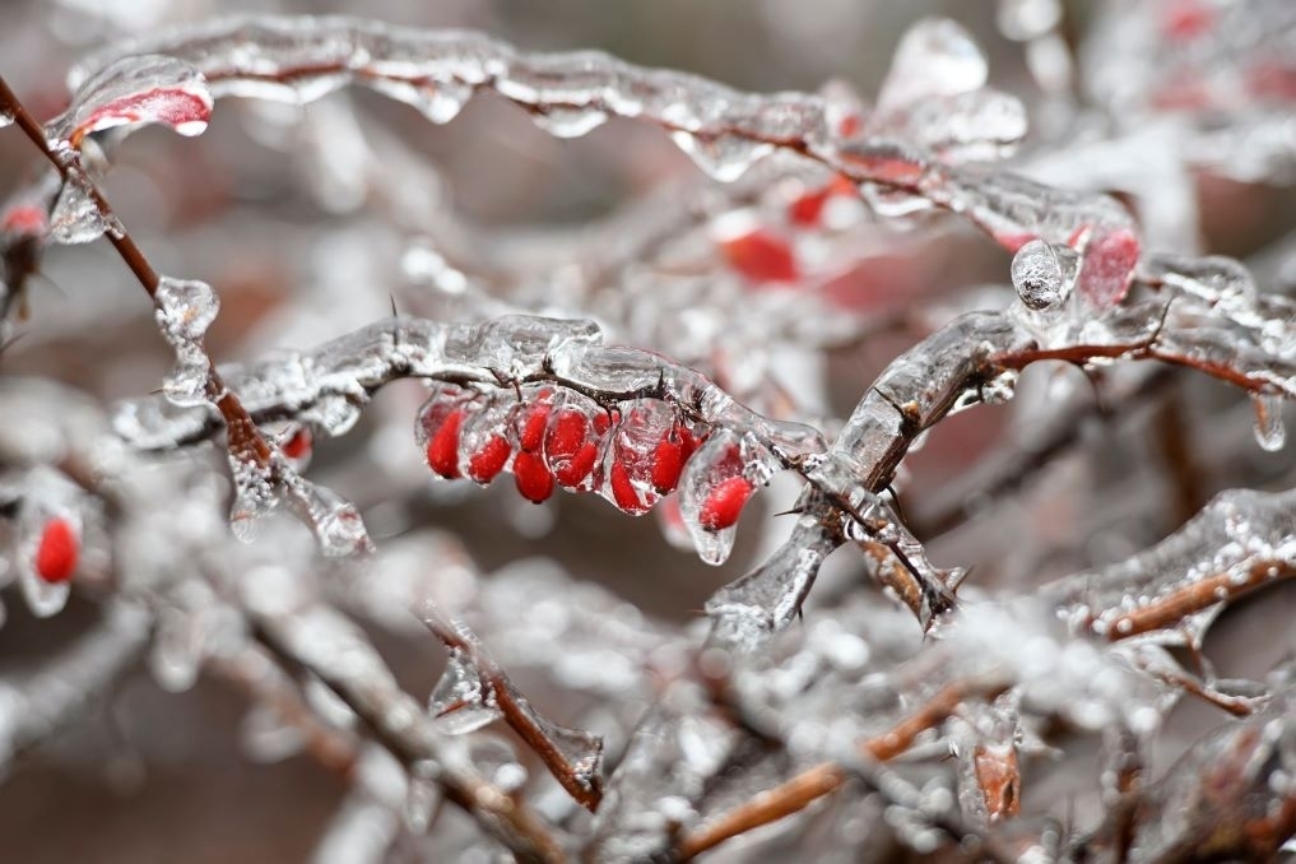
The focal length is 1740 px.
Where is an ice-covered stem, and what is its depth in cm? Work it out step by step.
Location: (662, 101)
Edges: (86, 63), (1128, 218)
Size in the image = sqrt((1128 - 86)^2 + (218 - 63)^2) = 1053 px
True size ≈ 21.2 cm
Depth = focal length * true size / size in the image = 1740 * 21.2 / 1053 = 35.0 cm
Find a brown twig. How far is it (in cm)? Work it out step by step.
Location: (520, 714)
Edges: (432, 613), (598, 804)
Size in the image = sqrt((598 - 432)^2 + (804 - 613)^2) = 253 px
True size ≈ 4.7 cm
Depth = focal length * true size / size in the image = 1740 * 4.7 / 253 = 32.3 cm
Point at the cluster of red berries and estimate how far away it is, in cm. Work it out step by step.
Location: (579, 450)
Edges: (421, 421), (752, 483)
Size in the image = sqrt((752 - 421)^2 + (483 - 421)^2) = 337 px
True size ≈ 6.1 cm
Depth = focal length * true size / size in the image = 1740 * 6.1 / 337 = 31.5 cm
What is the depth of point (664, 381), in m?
0.303
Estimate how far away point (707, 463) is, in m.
0.303
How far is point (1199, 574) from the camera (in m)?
0.321
